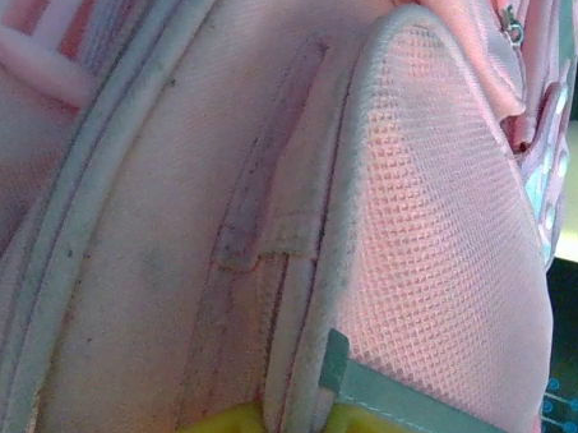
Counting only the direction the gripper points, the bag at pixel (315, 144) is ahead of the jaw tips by 2.6 cm.
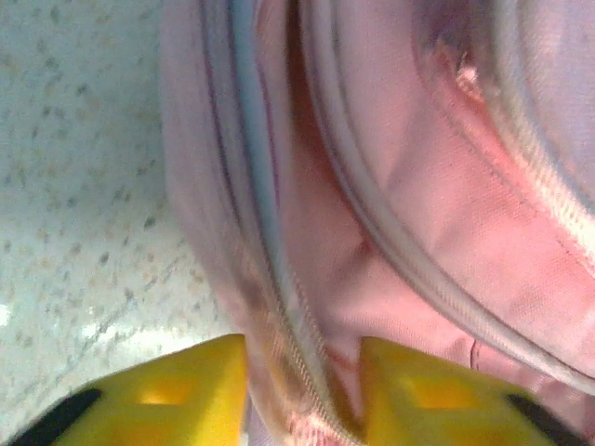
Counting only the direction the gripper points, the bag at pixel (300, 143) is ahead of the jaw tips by 5.6 cm.
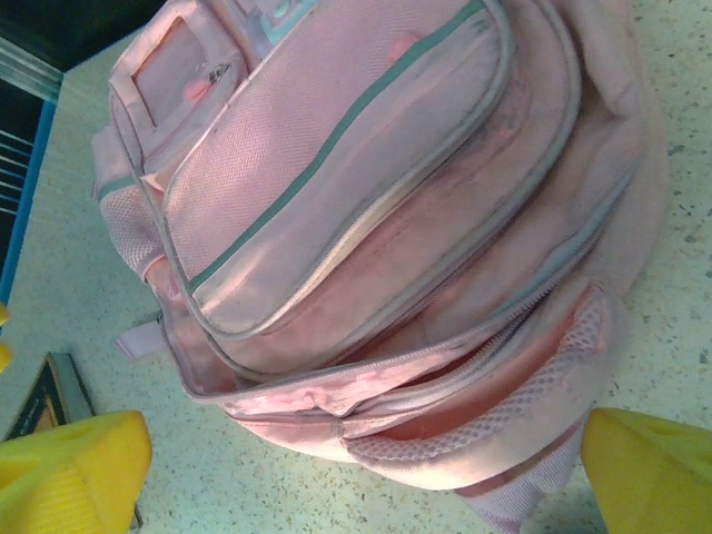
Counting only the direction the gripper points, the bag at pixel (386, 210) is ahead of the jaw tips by 10.7 cm.
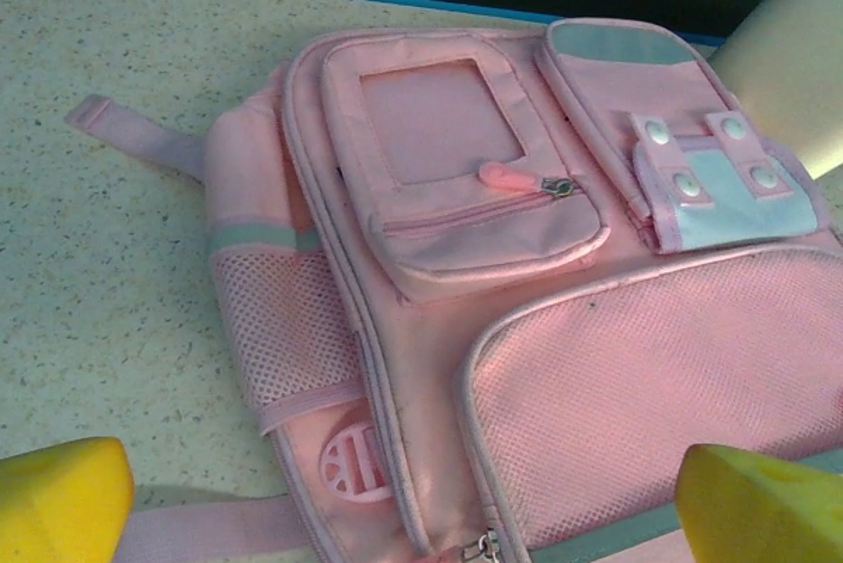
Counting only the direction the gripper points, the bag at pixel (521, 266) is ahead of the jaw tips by 14.2 cm.
